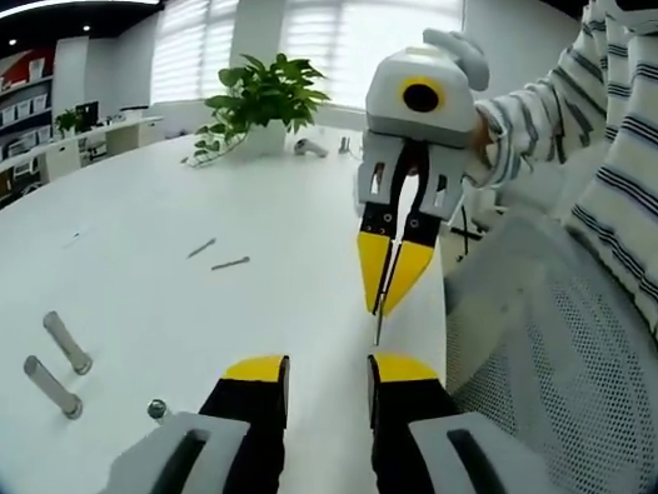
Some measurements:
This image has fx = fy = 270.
Q: Between the point at 197,348 and the white table @ 156,223, which is further from where the shot was taken?
A: Farther: the white table @ 156,223
Q: How long would a straight line from the white table @ 156,223 to the point at 259,145 be? Roughly is fine.
A: Looks like 536 millimetres.
Q: Could you estimate how far the point at 258,268 is from the camera? Roughly is fine.
A: I'd estimate 329 millimetres.
